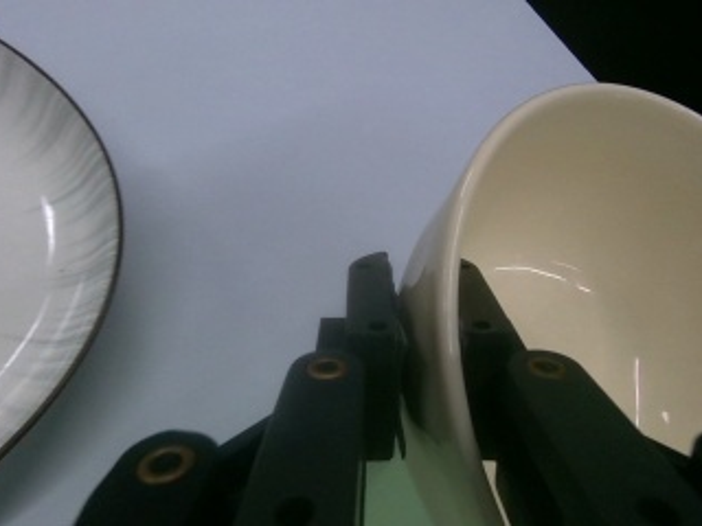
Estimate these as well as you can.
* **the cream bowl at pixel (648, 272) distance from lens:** 12.7 cm.
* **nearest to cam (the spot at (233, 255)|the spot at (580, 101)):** The spot at (580, 101).
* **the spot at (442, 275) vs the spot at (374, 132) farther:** The spot at (374, 132).
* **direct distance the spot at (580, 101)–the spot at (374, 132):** 16.8 cm.
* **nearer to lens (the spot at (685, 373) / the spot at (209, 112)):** The spot at (685, 373).
